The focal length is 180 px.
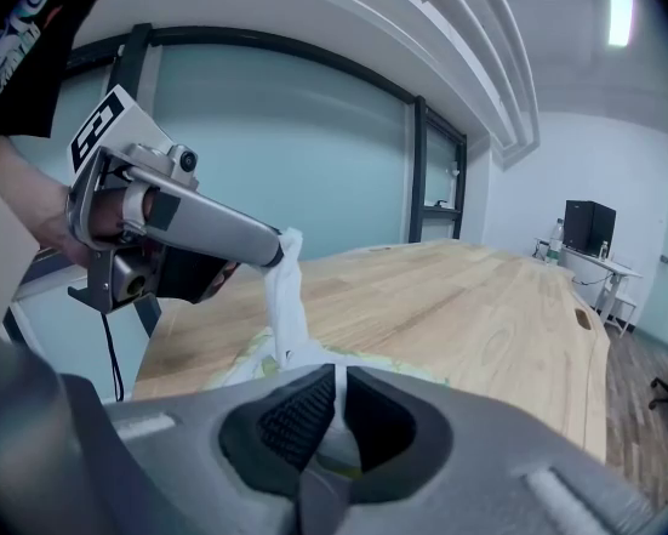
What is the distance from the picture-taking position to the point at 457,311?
0.284m

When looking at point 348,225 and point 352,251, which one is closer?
point 352,251

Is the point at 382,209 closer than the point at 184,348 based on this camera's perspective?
No

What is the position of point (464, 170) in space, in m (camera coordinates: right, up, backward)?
(1.415, 1.080, -1.632)

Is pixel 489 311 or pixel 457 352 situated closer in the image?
pixel 457 352

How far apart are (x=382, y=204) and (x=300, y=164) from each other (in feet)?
2.084

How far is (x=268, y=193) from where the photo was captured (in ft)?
2.704

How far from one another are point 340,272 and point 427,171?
1.503 meters

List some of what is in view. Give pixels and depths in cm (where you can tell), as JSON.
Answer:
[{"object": "wooden table", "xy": [466, 311], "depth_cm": 28.1}, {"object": "wet wipe pack", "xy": [249, 365]}, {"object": "white wet wipe", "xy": [287, 292]}]

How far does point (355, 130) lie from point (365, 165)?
0.729 feet

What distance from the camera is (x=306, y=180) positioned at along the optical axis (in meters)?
0.905

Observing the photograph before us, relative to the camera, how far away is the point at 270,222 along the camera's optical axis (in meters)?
0.866

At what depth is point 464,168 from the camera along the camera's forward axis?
5.332 feet

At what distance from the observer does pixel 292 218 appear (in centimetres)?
92.6

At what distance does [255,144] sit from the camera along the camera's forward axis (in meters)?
0.724

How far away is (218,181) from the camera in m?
0.690

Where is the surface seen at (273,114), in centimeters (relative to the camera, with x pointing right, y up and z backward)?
(-28.8, 72.8, -71.7)

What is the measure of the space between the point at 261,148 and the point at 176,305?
0.761 m
